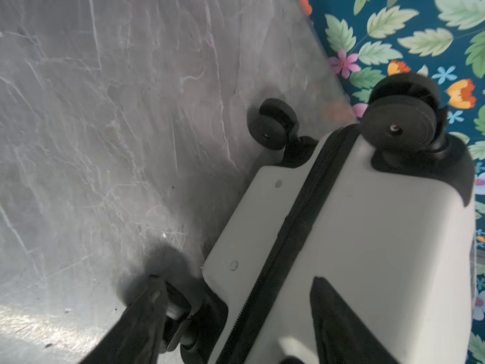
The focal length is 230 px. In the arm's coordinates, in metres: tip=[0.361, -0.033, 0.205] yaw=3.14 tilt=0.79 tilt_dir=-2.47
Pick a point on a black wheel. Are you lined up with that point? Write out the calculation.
Black wheel: at (397, 122)
Going straight down, the gripper lands at: (128, 210)
Offset right in the image ≈ 0.160 m
Offset up in the image ≈ 0.077 m
Image right, in the arm's axes = (cos(yaw), sin(yaw)) = (cos(3.14), sin(3.14)) = (-1.000, 0.002)
Image up, in the arm's axes = (-sin(yaw), cos(yaw)) = (-0.002, -1.000)
Move = offset right × image right + offset up × image up = 0.160 × (-1.000, 0.002) + 0.077 × (-0.002, -1.000) = (-0.160, -0.077) m
Goal = tip + move = (0.361, -0.033) + (-0.160, -0.077) = (0.201, -0.110) m
Distance to move = √((-0.160)² + (-0.077)²) = 0.178 m
Lined up (within 0.02 m)? 0.178 ≥ 0.02, so no
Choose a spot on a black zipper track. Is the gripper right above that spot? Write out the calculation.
Black zipper track: at (313, 194)
Going straight down, the gripper lands at: (128, 210)
Offset right in the image ≈ 0.139 m
Offset up in the image ≈ 0.016 m
Image right, in the arm's axes = (cos(yaw), sin(yaw)) = (cos(3.14), sin(3.14)) = (-1.000, 0.002)
Image up, in the arm's axes = (-sin(yaw), cos(yaw)) = (-0.002, -1.000)
Move = offset right × image right + offset up × image up = 0.139 × (-1.000, 0.002) + 0.016 × (-0.002, -1.000) = (-0.139, -0.016) m
Goal = tip + move = (0.361, -0.033) + (-0.139, -0.016) = (0.222, -0.049) m
Distance to move = √((-0.139)² + (-0.016)²) = 0.140 m
Lined up (within 0.02 m)? 0.140 ≥ 0.02, so no
